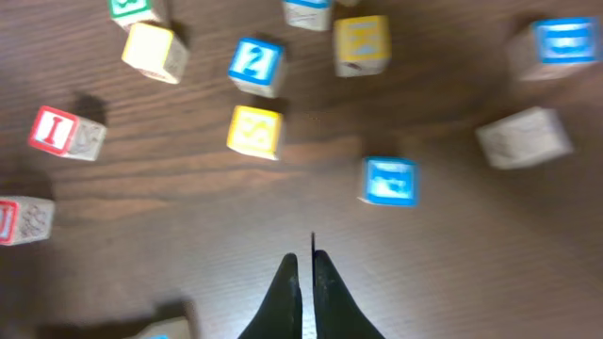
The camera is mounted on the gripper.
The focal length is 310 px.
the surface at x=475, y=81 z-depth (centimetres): 23
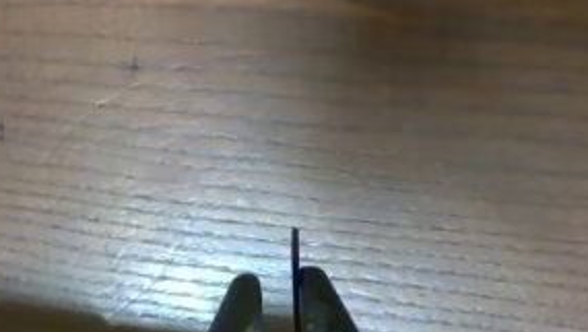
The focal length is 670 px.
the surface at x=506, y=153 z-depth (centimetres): 15
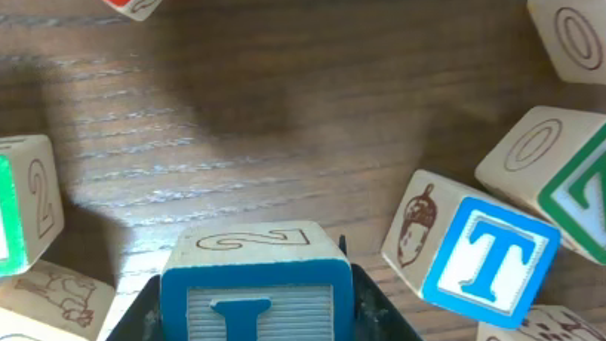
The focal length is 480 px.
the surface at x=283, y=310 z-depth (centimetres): 8
